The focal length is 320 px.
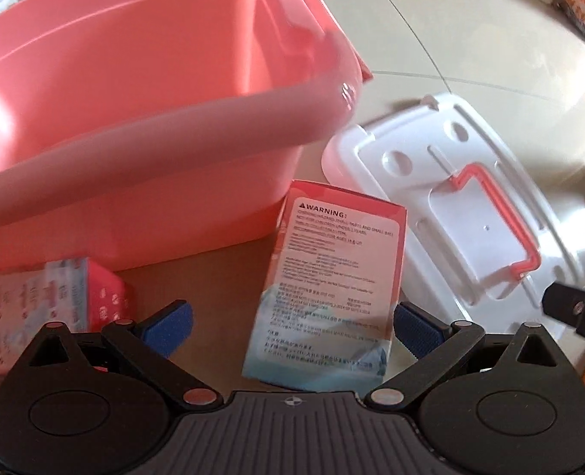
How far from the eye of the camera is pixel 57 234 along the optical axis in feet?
0.43

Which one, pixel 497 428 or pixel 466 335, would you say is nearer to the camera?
pixel 497 428

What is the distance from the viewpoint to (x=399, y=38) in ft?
1.05

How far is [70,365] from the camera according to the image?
0.06 meters

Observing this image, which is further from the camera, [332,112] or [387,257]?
[387,257]

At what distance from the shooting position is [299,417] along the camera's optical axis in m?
0.06

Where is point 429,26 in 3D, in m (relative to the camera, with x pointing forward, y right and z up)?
(0.343, 0.190, 0.296)

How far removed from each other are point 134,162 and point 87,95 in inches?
8.15

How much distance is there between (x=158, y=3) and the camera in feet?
0.58

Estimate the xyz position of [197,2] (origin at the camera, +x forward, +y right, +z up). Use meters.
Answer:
(0.187, -0.074, 0.179)

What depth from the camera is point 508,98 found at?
1.014ft

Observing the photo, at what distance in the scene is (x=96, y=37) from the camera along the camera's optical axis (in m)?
0.18

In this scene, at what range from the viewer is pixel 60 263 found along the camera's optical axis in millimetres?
152

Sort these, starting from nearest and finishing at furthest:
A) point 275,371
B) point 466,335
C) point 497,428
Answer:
1. point 497,428
2. point 466,335
3. point 275,371

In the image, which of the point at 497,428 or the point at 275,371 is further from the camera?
the point at 275,371

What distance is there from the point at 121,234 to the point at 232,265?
0.264 ft

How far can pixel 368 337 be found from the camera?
147mm

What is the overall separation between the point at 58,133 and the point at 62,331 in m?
0.26

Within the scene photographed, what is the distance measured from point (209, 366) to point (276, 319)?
75 millimetres

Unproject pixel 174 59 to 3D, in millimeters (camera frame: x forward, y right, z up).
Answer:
(224, -100, 149)

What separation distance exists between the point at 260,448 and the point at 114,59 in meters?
0.28

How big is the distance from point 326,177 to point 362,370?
0.488 ft

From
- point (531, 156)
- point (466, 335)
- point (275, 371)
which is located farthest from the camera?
point (531, 156)
